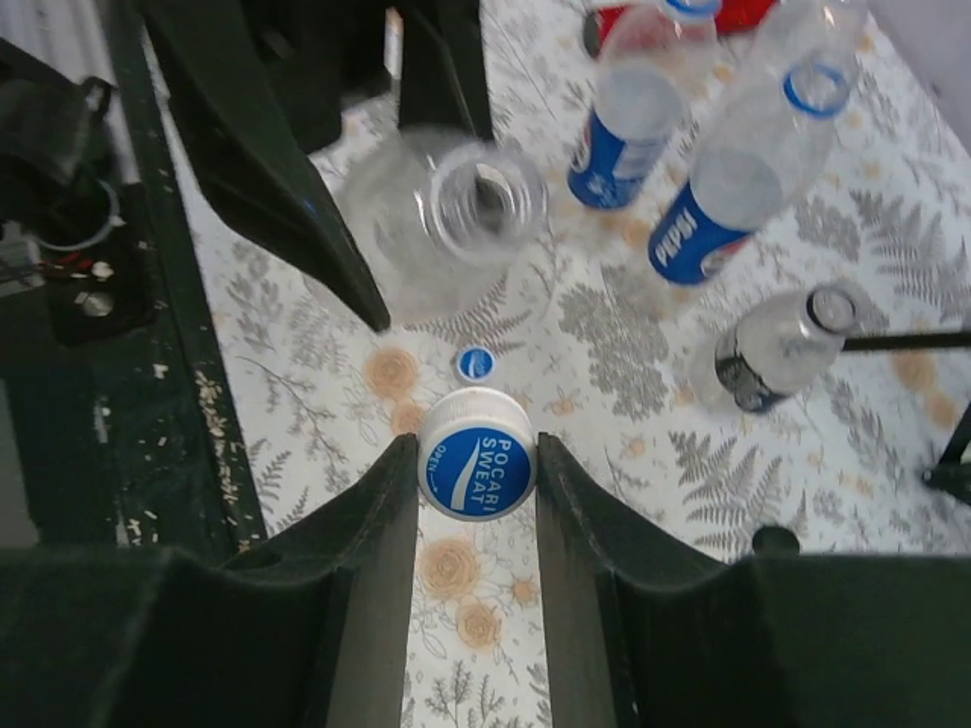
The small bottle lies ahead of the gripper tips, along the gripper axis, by 16.2 centimeters.
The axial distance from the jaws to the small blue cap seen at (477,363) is 20.5 centimeters.
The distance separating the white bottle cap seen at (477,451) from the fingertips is 1.2 centimeters.
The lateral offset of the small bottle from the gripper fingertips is 17.7 centimeters right.
